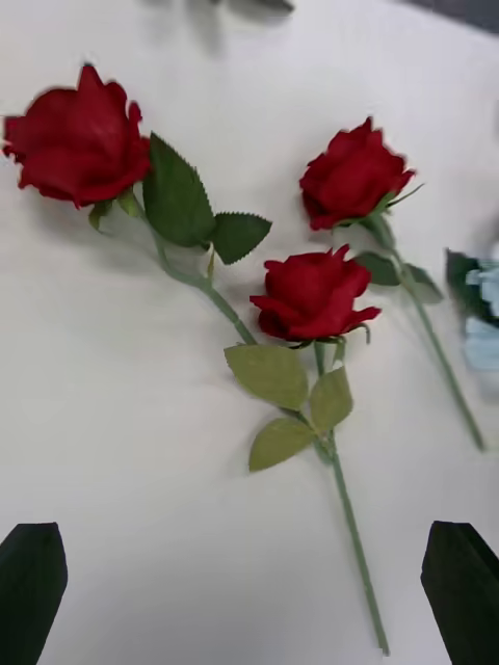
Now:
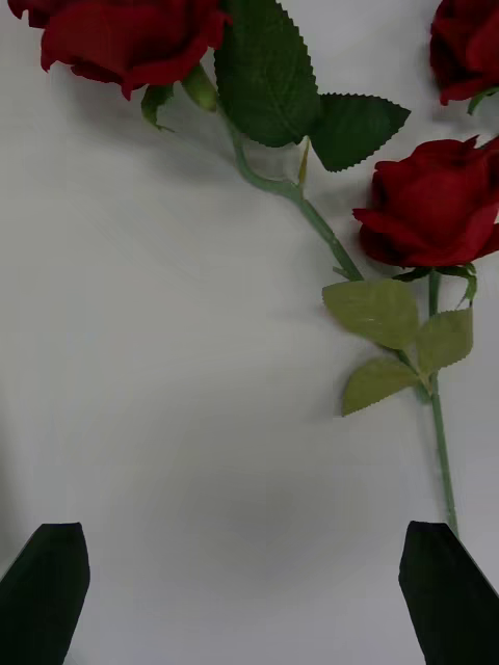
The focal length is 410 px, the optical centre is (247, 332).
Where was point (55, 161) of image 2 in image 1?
[16, 251]
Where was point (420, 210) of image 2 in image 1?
[294, 293]
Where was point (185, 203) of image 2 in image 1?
[118, 287]
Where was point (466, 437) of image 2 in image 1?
[370, 500]
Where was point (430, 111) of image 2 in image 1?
[307, 235]
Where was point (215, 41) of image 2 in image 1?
[143, 177]
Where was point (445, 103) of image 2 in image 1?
[314, 229]
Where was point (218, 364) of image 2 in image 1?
[139, 420]
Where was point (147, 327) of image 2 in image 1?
[77, 385]
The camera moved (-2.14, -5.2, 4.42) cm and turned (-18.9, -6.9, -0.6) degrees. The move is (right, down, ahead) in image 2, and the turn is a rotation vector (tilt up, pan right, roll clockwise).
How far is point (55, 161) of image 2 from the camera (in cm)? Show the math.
In image 1: (16, 251)
Lens distortion: small
With the camera's turn undone = (16, 251) rotated by (18.9, 6.9, 0.6) degrees = (55, 103)
Disparity in y = 103 − 161 = -58 px
Pixels from centre = 103 − 332 = -229 px
Depth = (focal length × move down − pixels from centre × move ahead) / disparity = (410 × (-5.2) − (-229) × 4.42) / (-58) = (-2132 − (-1012.18)) / (-58) = -1119.82 / (-58) = 19.3 cm
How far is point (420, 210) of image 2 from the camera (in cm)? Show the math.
In image 1: (294, 293)
Lens distortion: small
With the camera's turn undone = (294, 293) rotated by (18.9, 6.9, 0.6) degrees = (354, 145)
Disparity in x = 354 − 420 = -66 px
Pixels from centre = 354 − 247 = 107 px
Depth = (focal length × move right − pixels from centre × move ahead) / disparity = (410 × (-2.14) − 107 × 4.42) / (-66) = (-877.4 − 472.94) / (-66) = -1350.34 / (-66) = 20.5 cm
